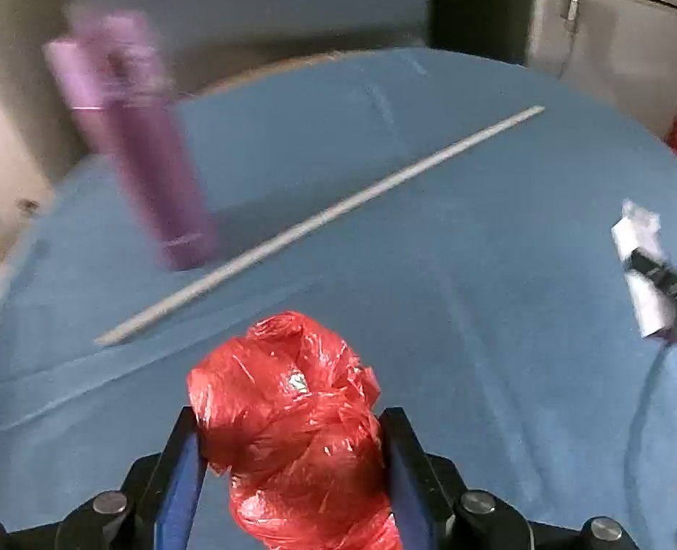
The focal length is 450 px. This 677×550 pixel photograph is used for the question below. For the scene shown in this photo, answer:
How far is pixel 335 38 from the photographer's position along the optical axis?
26.27 inches

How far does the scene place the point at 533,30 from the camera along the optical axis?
720 mm

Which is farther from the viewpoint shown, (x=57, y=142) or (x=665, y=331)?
(x=57, y=142)

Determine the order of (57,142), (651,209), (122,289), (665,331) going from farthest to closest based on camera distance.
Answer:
(57,142), (651,209), (122,289), (665,331)

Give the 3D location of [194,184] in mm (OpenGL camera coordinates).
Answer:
(-109, 71, -325)

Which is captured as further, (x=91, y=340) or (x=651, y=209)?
(x=651, y=209)

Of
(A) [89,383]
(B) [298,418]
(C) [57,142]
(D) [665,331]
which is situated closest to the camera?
(B) [298,418]

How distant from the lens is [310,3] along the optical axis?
0.611 meters

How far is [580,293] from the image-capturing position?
1.084ft

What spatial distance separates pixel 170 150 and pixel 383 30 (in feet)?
1.762

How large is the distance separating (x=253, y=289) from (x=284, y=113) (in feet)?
0.869

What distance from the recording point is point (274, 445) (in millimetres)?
89

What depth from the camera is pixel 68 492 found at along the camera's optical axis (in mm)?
238

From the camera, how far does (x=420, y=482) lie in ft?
0.251

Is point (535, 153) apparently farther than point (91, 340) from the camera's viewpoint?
Yes

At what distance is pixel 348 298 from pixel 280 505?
25.1 centimetres

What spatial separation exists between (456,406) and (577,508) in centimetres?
11.0

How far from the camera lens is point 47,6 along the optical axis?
82.3 cm

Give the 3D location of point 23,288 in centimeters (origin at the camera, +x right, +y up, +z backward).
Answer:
(-30.4, -0.9, -35.6)

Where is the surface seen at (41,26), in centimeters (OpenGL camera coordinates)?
(-70.3, 63.3, -79.2)

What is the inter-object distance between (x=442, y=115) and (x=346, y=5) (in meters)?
0.292

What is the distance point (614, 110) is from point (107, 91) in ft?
2.070

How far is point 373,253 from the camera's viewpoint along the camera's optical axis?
361 mm
